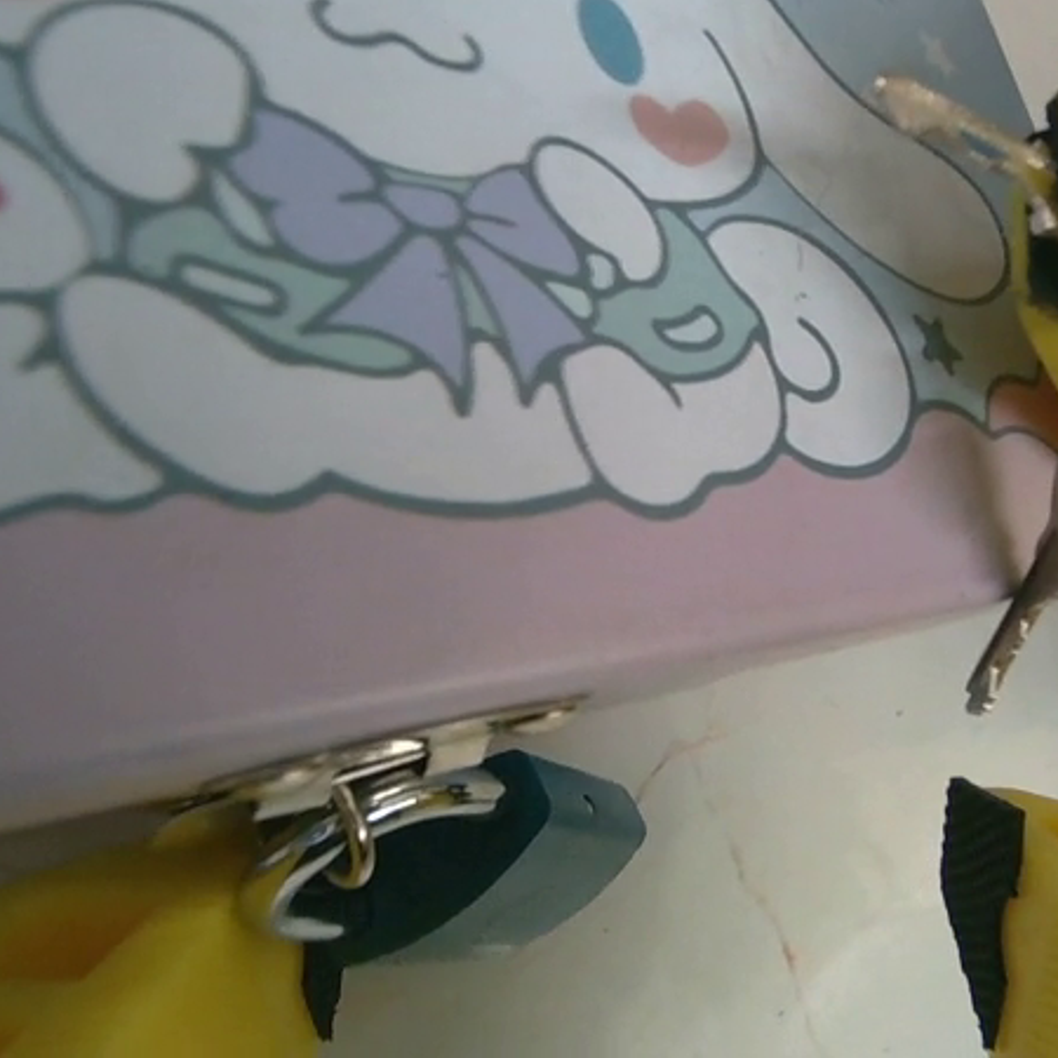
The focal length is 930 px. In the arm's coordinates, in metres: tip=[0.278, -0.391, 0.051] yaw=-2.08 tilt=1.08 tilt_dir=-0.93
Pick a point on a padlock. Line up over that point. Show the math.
Padlock: pixel (480, 852)
Going straight down, the gripper lands at: (598, 846)
Offset right in the image ≈ -0.016 m
Offset up in the image ≈ -0.002 m
Image right, in the arm's axes = (cos(yaw), sin(yaw)) = (cos(-2.08), sin(-2.08)) = (-0.487, -0.873)
Image up, in the arm's axes = (-sin(yaw), cos(yaw)) = (0.873, -0.487)
Move = offset right * image right + offset up * image up = -0.016 * (-0.487, -0.873) + (-0.002) * (0.873, -0.487) = (0.006, 0.015) m
Goal = tip + move = (0.278, -0.391) + (0.006, 0.015) = (0.284, -0.376) m
Length of the move = sqrt(0.006^2 + 0.015^2) = 0.016 m
Lined up already (within 0.02 m)? 0.016 < 0.02, so yes
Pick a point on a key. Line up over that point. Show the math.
Key: pixel (943, 118)
Going straight down, the gripper lands at: (598, 846)
Offset right in the image ≈ -0.015 m (as if seen from straight overhead; perspective puts the point's pixel right of the landing spot)
Offset up in the image ≈ 0.040 m
Image right, in the arm's axes = (cos(yaw), sin(yaw)) = (cos(-2.08), sin(-2.08)) = (-0.487, -0.873)
Image up, in the arm's axes = (-sin(yaw), cos(yaw)) = (0.873, -0.487)
Move = offset right * image right + offset up * image up = -0.015 * (-0.487, -0.873) + 0.040 * (0.873, -0.487) = (0.042, -0.006) m
Goal = tip + move = (0.278, -0.391) + (0.042, -0.006) = (0.320, -0.397) m
Length of the move = sqrt(0.042^2 + (-0.006)^2) = 0.042 m
Lined up already (within 0.02 m)? 0.042 >= 0.02, so no
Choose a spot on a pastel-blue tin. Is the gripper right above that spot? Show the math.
Pastel-blue tin: pixel (422, 283)
Going straight down, the gripper lands at: (598, 846)
Offset right in the image ≈ -0.046 m
Offset up in the image ≈ 0.020 m
Image right, in the arm's axes = (cos(yaw), sin(yaw)) = (cos(-2.08), sin(-2.08)) = (-0.487, -0.873)
Image up, in the arm's axes = (-sin(yaw), cos(yaw)) = (0.873, -0.487)
Move = offset right * image right + offset up * image up = -0.046 * (-0.487, -0.873) + 0.020 * (0.873, -0.487) = (0.040, 0.030) m
Goal = tip + move = (0.278, -0.391) + (0.040, 0.030) = (0.318, -0.361) m
Length of the move = sqrt(0.040^2 + 0.030^2) = 0.050 m
Lined up (within 0.02 m)? 0.050 >= 0.02, so no
